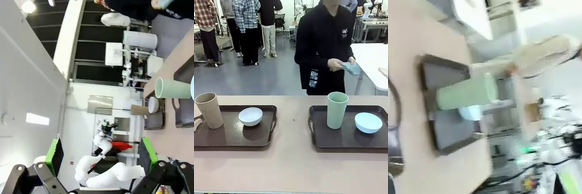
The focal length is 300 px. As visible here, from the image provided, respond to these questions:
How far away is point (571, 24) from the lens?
4711mm

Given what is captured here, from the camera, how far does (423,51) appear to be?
840mm

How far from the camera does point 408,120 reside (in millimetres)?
688

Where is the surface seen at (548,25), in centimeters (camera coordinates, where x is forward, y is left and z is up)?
(489.6, -108.6, 121.8)

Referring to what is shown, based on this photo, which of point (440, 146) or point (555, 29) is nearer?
point (440, 146)

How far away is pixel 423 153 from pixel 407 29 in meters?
0.328

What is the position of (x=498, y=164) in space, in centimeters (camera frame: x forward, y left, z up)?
(268.8, -11.8, -61.9)

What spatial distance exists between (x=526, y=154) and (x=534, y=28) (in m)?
2.889

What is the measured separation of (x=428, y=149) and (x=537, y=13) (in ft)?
14.451

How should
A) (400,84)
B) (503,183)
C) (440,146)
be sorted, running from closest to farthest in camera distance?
(400,84)
(440,146)
(503,183)

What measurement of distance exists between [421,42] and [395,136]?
32.9 centimetres

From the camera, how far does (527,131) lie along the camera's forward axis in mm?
2617

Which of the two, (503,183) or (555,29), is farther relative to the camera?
(555,29)

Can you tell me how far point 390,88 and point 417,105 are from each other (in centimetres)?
13.1

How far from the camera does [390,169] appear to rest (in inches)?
21.91

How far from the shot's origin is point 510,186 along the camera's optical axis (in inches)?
102.82

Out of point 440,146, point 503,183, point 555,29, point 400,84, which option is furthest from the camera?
point 555,29

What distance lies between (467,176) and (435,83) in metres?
0.329

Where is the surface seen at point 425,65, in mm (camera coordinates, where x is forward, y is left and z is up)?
(784, 161, 83)

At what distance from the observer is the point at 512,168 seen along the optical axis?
2541 millimetres

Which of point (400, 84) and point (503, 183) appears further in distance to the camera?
point (503, 183)

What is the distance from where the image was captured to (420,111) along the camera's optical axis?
0.750 metres

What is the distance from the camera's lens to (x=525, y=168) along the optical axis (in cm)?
255.0
